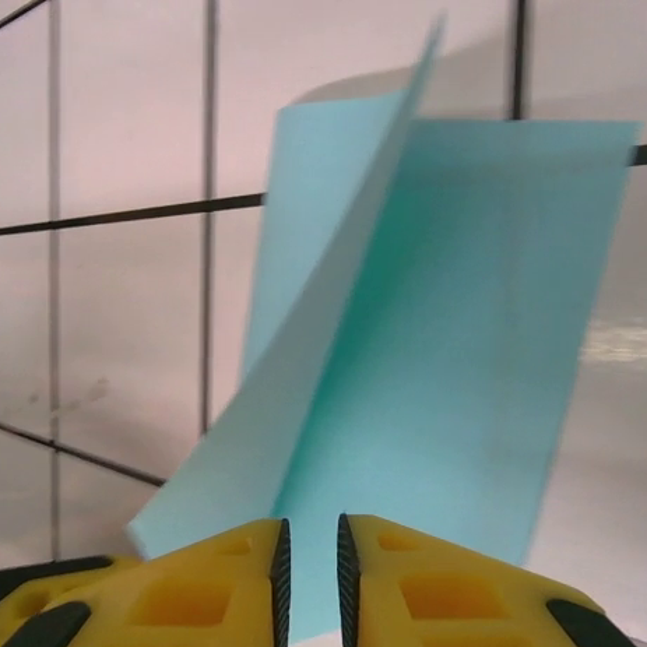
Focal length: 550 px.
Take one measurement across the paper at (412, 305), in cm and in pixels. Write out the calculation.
Real size ≈ 15.4 cm
Edges: (291, 638), (480, 121)
Size in pixels = √((480 - 291)² + (638 - 121)²) = 550 px
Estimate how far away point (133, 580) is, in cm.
6.9
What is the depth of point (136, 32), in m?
0.20
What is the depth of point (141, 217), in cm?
20.6
